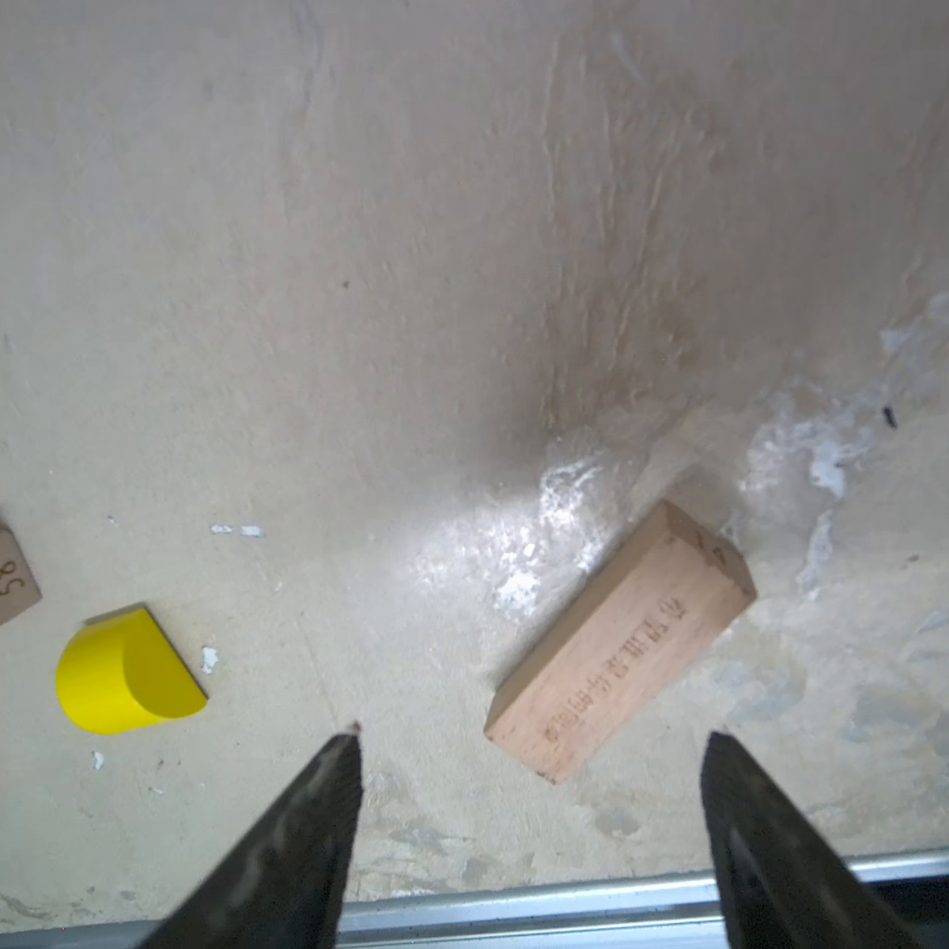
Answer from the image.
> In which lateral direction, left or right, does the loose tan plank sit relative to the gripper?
Right
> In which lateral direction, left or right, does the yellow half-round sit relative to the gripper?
Left
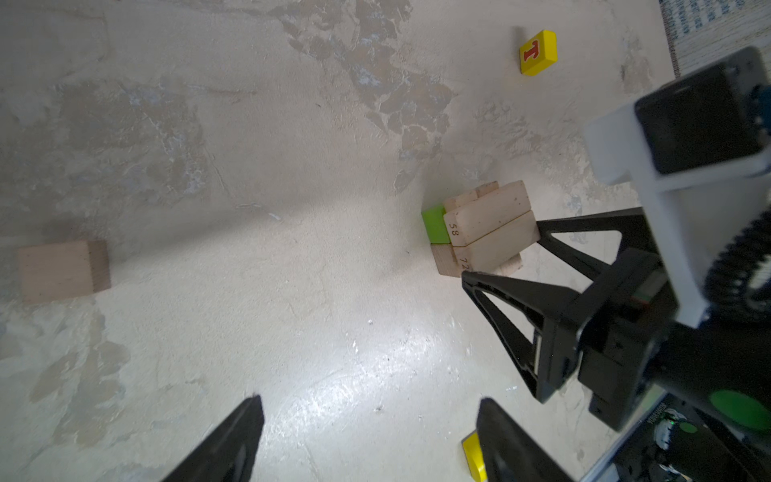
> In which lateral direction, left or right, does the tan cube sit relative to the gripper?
Left
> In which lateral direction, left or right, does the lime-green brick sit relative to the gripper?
Right
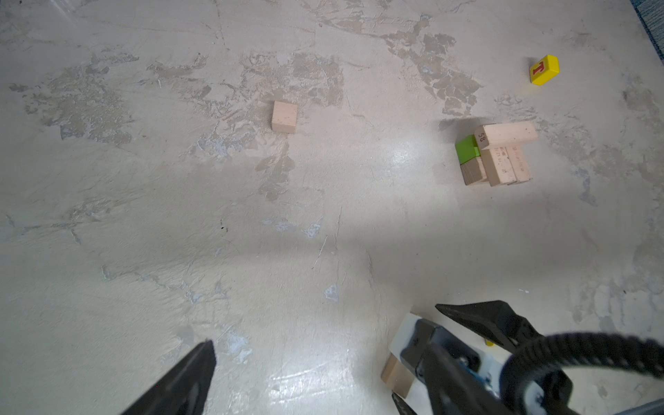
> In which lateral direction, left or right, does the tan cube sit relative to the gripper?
Left
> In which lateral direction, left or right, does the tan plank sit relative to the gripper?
Right
